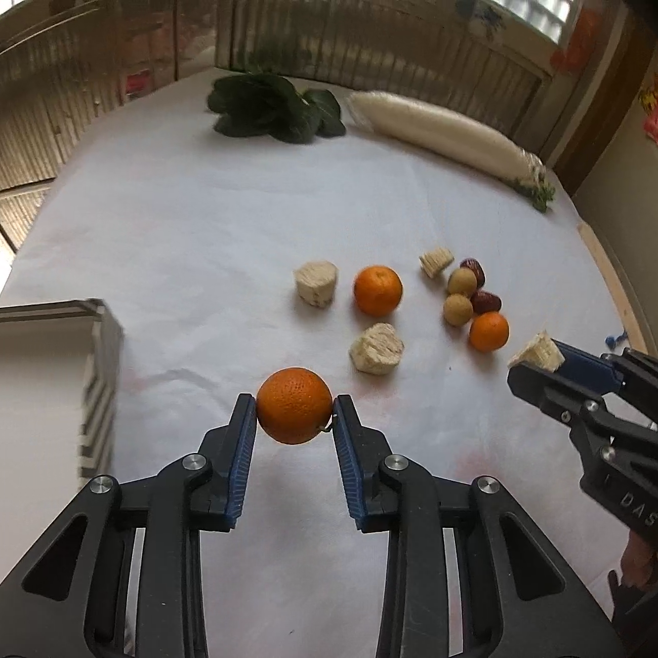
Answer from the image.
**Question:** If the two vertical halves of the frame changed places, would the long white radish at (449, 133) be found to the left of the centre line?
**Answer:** Yes.

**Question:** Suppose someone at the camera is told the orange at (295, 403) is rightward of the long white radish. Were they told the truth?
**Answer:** No.

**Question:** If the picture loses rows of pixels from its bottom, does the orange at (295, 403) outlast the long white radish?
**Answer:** No.

